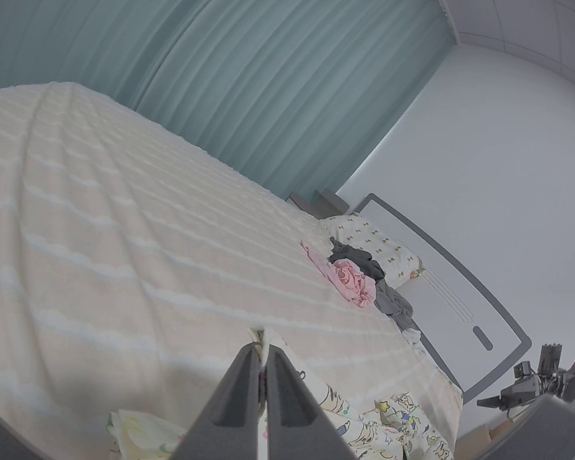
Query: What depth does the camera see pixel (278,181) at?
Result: 62.2 in
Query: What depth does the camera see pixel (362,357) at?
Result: 16.0 in
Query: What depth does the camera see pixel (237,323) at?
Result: 10.3 in
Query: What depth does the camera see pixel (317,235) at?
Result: 42.6 in
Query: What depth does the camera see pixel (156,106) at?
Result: 35.5 in
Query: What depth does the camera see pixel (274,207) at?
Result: 39.0 in
